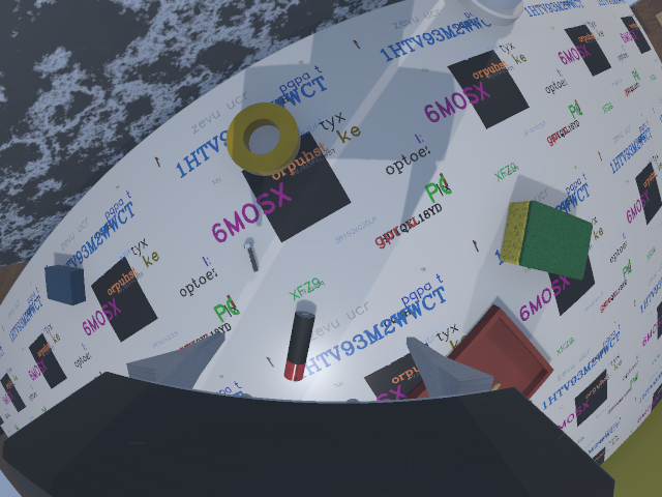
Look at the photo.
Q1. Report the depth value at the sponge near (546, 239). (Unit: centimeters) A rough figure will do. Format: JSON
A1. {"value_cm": 22}

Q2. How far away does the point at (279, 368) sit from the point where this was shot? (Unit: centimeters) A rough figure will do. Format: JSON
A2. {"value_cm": 27}

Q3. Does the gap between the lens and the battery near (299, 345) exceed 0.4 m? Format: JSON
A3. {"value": false}

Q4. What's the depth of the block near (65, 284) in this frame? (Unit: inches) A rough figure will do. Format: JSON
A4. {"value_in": 9}

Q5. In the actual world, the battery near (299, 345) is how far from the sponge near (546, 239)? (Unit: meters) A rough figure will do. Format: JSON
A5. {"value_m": 0.24}

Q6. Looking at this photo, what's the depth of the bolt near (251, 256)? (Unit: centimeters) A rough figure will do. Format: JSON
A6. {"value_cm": 26}

